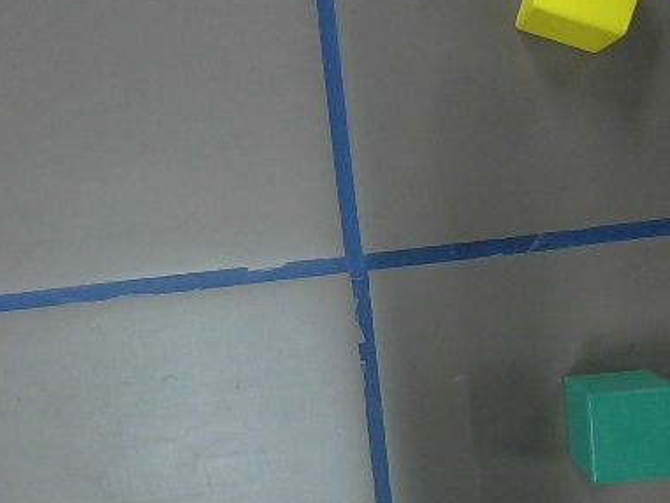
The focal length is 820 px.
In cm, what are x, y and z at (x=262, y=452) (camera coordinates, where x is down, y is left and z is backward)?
(11.9, 4.3, -47.5)

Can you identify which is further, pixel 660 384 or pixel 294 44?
pixel 294 44

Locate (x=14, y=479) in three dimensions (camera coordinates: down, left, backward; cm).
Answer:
(13.6, 19.1, -47.8)

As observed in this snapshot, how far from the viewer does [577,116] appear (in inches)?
18.22

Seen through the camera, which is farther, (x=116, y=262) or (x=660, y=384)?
(x=116, y=262)

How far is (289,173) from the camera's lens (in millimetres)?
467

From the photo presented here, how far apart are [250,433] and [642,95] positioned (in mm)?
294

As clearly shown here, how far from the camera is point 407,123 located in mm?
464

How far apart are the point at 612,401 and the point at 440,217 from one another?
5.41 inches

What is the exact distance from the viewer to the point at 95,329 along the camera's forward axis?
0.473 meters

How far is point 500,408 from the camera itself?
0.471 meters

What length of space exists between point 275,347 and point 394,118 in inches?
5.78

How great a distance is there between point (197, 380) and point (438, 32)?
24.0 centimetres

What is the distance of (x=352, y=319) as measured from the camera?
470mm

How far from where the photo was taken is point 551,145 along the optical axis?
46.4 cm

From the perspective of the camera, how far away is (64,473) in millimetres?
477

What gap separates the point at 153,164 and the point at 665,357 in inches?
12.35

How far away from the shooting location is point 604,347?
0.468 metres

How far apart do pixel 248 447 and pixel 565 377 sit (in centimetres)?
19.0

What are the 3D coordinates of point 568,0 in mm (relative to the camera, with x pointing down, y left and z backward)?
(-123, -115, -412)
